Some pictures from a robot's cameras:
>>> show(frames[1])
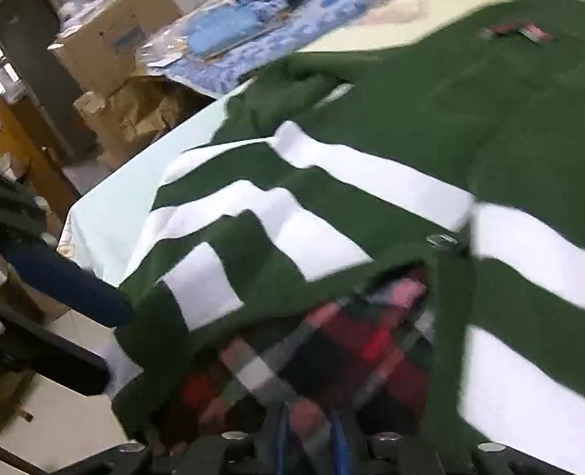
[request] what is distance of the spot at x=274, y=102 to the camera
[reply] Maybe 40.2 centimeters.
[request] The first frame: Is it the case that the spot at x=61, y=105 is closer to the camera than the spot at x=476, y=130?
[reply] no
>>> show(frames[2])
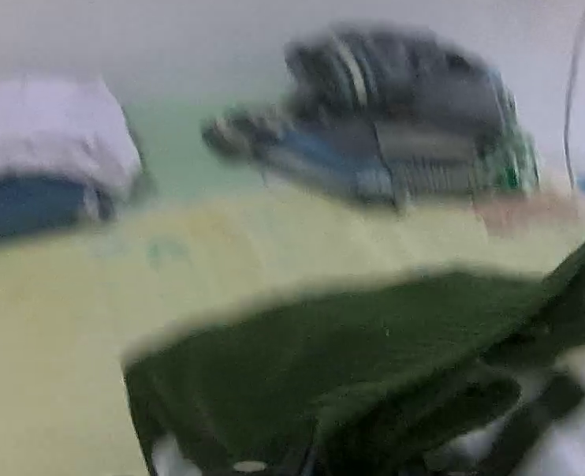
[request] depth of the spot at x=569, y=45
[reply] 88.9 centimeters.
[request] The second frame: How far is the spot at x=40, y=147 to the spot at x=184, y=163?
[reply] I get 16.8 centimeters.
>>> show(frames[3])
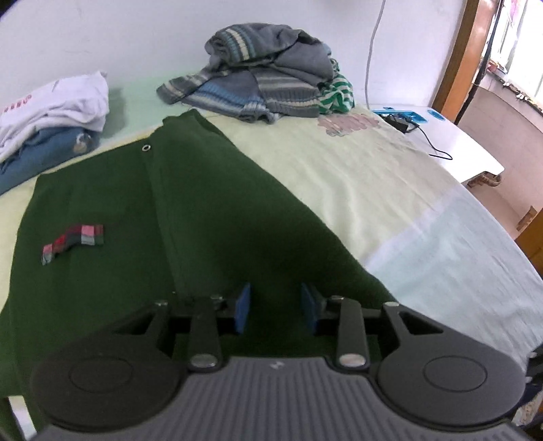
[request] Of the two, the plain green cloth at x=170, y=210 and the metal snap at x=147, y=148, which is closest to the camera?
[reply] the plain green cloth
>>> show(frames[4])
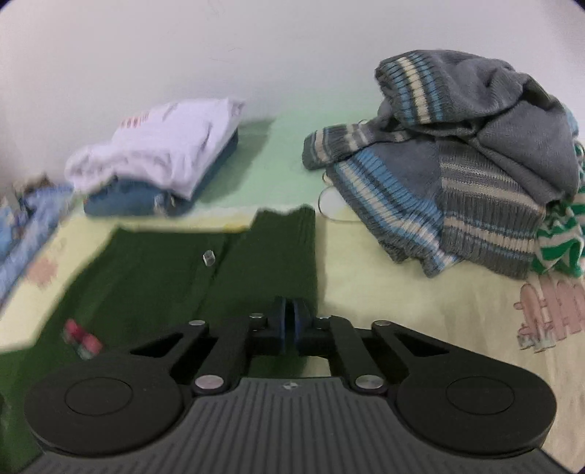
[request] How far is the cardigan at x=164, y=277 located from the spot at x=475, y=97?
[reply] Approximately 29.6 centimeters.
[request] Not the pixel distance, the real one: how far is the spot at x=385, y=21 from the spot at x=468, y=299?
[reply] About 36.6 centimeters apart.
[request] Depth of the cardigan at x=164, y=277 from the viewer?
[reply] Estimated at 21.4 centimeters.
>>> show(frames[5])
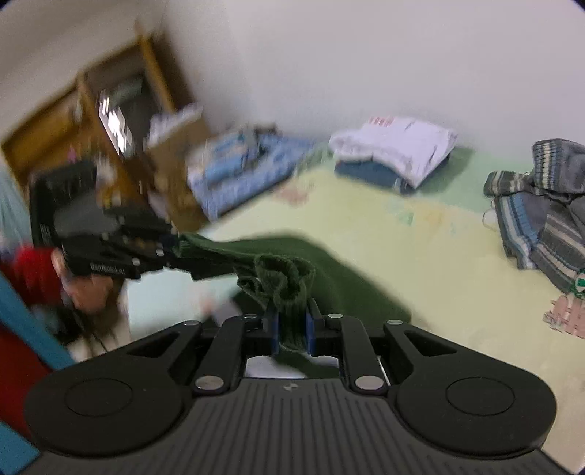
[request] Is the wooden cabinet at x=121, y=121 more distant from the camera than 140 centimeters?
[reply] yes
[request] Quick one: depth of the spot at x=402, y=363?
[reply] About 6.6 centimeters from the camera.
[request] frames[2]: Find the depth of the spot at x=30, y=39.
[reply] Its depth is about 59.3 centimeters.
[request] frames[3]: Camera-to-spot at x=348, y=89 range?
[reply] I'd estimate 37.9 centimeters.
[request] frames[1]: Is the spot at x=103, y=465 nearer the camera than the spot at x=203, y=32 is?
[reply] yes
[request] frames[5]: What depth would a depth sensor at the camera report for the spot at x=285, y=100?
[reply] 104.2 centimeters or so.
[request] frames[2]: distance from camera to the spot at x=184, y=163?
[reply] I'd say 58.2 centimeters.
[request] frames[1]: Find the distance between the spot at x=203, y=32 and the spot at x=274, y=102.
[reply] approx 60.3 centimeters
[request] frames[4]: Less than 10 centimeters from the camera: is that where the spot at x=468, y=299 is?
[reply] no
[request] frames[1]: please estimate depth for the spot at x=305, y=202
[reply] Maybe 27.5 centimeters.
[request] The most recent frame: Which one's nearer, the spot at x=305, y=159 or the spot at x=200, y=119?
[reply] The closer one is the spot at x=305, y=159.
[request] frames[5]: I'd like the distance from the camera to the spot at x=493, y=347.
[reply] The depth is 21.5 centimeters.
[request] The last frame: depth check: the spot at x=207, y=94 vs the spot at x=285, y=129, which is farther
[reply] the spot at x=207, y=94
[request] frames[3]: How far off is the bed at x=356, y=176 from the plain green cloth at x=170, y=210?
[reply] ~20.0 centimeters
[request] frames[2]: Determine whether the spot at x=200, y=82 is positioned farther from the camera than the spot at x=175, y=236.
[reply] yes
